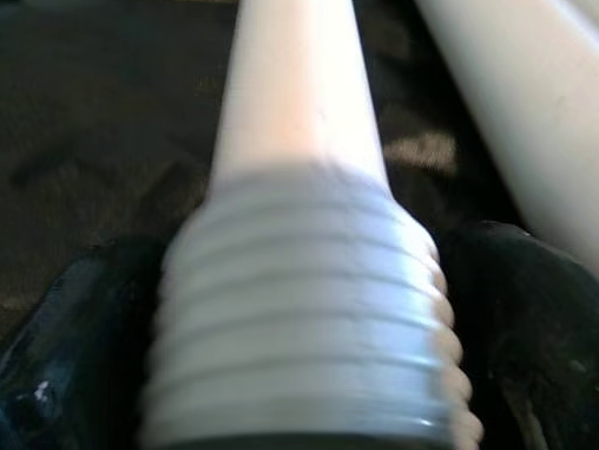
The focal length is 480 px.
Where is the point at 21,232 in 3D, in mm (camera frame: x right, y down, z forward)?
(-59, 1, 97)

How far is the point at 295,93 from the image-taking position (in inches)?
3.45

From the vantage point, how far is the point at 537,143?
9.7 centimetres

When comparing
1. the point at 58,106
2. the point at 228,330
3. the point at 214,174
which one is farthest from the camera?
the point at 58,106

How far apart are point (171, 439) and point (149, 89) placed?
92 mm

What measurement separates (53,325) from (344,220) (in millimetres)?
42

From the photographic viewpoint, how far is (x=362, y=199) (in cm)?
7.1

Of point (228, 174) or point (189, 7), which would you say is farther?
point (189, 7)

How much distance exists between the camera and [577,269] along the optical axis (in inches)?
2.70

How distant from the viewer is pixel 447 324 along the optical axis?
0.225 ft

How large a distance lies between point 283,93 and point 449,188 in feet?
0.16

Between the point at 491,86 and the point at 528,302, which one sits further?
the point at 491,86

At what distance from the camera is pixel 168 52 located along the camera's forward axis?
0.14m

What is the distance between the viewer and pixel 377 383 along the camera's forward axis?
5.8 centimetres

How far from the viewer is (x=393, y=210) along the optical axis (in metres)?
0.07

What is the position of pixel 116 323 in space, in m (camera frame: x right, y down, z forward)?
(-0.026, 0.014, 0.066)

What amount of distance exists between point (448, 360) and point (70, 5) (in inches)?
6.18

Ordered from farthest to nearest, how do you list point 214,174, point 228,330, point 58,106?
point 58,106 > point 214,174 > point 228,330

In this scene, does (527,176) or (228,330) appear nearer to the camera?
(228,330)

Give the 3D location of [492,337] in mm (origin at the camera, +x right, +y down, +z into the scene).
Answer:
(30, 17, 76)

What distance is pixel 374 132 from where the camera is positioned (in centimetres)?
9.1

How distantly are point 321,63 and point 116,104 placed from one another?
0.187 ft
